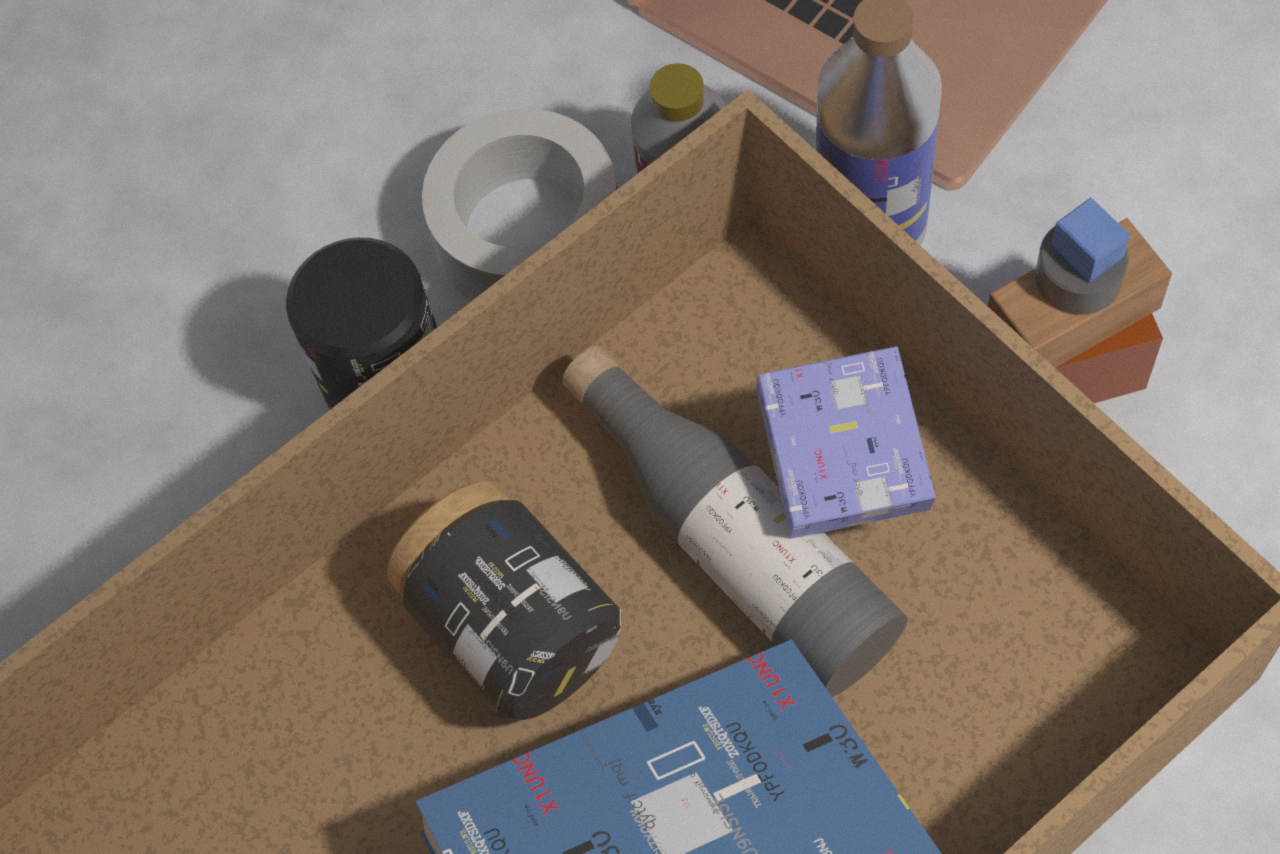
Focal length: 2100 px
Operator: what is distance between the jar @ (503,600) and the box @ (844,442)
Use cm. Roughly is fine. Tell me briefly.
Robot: The real-world distance between the jar @ (503,600) and the box @ (844,442) is approximately 19 cm.
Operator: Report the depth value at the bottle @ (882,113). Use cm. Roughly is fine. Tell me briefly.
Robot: The bottle @ (882,113) lies at roughly 109 cm from the camera.
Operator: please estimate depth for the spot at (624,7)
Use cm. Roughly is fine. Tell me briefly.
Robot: The spot at (624,7) lies at roughly 132 cm from the camera.
